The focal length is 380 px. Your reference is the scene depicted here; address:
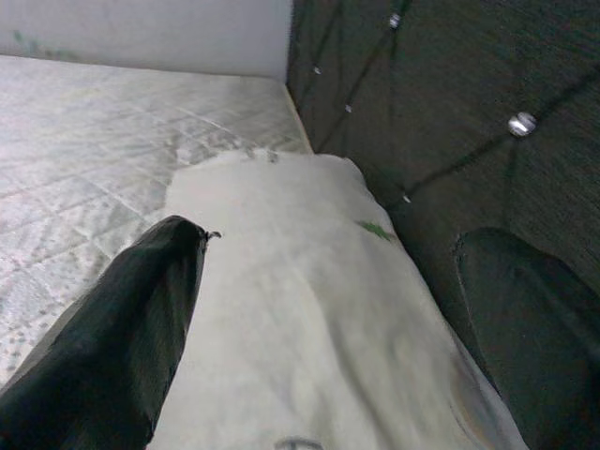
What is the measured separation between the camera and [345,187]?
550 mm

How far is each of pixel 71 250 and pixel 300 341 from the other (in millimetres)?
458

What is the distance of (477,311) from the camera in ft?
0.304

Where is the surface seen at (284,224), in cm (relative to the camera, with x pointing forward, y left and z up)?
(44.9, 1.8, -0.4)

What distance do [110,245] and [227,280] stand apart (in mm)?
331

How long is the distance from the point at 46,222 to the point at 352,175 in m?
0.516

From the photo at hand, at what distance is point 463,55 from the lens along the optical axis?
14.96 inches

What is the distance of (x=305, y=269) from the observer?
1.262 ft

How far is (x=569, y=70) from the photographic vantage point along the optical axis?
0.268m

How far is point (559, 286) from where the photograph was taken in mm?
69

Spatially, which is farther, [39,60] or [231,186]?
[39,60]

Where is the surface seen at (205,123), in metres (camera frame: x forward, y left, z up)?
(1.011, 0.249, 0.259)

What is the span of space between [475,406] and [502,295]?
0.947 feet

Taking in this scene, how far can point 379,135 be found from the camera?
57.5 centimetres

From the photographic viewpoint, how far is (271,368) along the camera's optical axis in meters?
0.313

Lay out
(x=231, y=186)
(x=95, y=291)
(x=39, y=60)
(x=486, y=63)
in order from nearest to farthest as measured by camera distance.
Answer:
(x=95, y=291)
(x=486, y=63)
(x=231, y=186)
(x=39, y=60)

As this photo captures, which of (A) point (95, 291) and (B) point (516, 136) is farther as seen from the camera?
(B) point (516, 136)
